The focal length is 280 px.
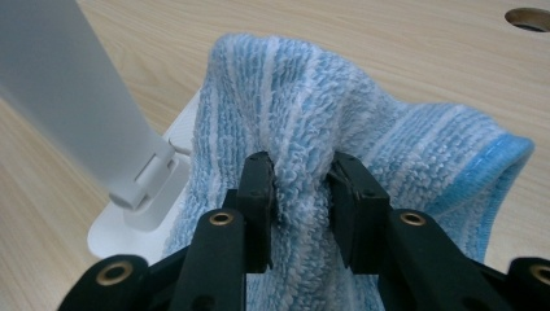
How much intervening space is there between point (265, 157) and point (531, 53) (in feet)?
0.945

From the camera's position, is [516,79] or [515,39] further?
[515,39]

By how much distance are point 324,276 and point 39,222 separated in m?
0.197

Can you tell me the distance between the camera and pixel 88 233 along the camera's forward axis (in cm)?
17.4

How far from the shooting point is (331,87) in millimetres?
90

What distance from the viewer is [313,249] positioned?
0.079 meters

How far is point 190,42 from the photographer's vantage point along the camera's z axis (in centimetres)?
30.7

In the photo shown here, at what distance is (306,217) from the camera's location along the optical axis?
8.0 centimetres

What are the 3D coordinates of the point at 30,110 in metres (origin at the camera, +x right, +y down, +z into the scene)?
(-0.088, -0.016, 0.101)

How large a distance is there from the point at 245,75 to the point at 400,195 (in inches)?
2.67

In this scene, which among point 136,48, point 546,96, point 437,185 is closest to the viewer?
point 437,185

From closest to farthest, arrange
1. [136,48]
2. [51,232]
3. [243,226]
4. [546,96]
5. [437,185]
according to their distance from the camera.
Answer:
[243,226] < [437,185] < [51,232] < [546,96] < [136,48]

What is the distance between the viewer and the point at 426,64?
0.248 metres

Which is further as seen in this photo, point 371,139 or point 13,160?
point 13,160

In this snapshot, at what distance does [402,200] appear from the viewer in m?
0.097

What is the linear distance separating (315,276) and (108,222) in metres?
0.154

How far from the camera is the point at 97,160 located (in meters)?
0.133

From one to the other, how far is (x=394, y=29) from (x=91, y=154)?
0.292 m

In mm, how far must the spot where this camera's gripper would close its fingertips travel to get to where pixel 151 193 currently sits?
101

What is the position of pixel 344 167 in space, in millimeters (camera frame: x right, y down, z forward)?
(21, 3, 85)

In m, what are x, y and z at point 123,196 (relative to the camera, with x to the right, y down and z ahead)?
(-0.083, 0.022, 0.155)

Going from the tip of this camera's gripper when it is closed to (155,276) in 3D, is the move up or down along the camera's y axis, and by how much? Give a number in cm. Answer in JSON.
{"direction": "down", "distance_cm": 1.8}

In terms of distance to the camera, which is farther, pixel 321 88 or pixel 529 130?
pixel 529 130

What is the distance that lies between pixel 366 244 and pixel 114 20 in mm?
415

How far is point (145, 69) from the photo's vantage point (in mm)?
281

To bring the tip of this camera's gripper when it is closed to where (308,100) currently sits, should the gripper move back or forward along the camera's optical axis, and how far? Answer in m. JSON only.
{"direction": "back", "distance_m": 0.024}

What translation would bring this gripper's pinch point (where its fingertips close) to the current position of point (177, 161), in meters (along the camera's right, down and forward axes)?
(-0.073, -0.005, 0.074)
